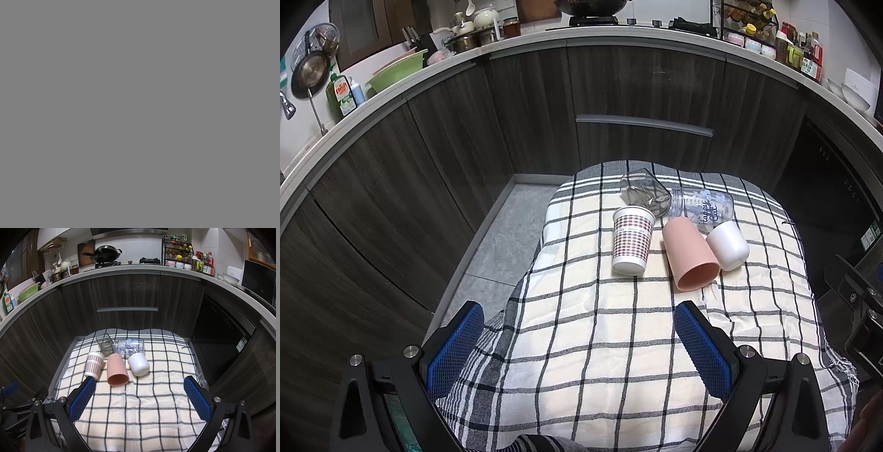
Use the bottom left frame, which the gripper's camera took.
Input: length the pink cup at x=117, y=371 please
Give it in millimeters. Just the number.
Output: 120
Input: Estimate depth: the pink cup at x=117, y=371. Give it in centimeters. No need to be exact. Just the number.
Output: 32
